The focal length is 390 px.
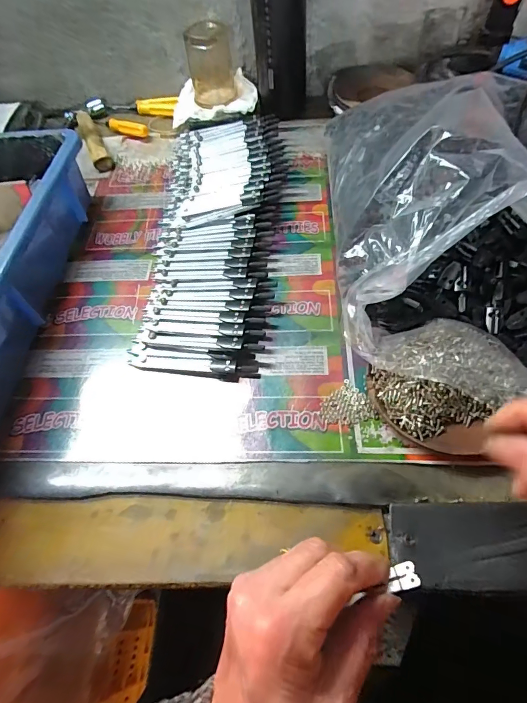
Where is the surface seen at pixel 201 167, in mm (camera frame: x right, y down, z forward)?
(-73, -218, 462)

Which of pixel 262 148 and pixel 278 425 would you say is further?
pixel 262 148

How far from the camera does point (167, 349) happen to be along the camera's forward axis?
1.126ft

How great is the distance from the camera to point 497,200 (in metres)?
0.244

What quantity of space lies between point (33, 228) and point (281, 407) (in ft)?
0.902

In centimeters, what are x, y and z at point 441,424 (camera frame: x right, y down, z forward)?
(13.3, 5.4, 29.0)

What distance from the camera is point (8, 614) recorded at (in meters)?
0.439

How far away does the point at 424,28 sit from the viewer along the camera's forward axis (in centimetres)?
49.9

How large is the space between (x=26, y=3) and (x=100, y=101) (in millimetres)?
123

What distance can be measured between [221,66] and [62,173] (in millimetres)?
270

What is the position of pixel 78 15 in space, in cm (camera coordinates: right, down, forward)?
(-23.5, -42.6, 49.4)

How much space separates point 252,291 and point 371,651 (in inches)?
10.61

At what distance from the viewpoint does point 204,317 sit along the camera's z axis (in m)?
0.353

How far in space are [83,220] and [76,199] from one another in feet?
0.093

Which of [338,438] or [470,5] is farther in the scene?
[470,5]

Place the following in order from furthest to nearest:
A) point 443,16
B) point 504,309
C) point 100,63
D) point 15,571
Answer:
point 100,63 → point 443,16 → point 504,309 → point 15,571

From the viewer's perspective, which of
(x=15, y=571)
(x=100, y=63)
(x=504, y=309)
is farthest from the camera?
(x=100, y=63)

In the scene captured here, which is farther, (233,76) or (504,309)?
(233,76)

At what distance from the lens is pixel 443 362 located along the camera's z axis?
28.8cm

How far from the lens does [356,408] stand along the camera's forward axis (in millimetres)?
310

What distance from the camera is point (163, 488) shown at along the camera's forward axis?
11.21 inches

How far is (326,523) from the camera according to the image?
10.57 inches

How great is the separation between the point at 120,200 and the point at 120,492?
1.153 feet
